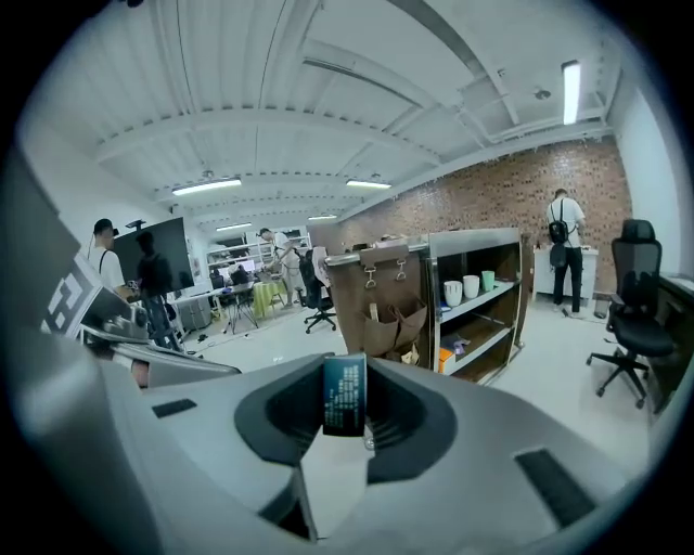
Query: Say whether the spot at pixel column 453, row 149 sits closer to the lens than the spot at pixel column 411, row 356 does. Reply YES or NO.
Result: NO
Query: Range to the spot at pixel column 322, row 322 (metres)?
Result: 2.50
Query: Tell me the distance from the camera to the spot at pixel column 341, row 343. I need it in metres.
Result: 1.89
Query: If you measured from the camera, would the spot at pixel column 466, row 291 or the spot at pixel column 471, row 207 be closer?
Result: spot at pixel column 466, row 291
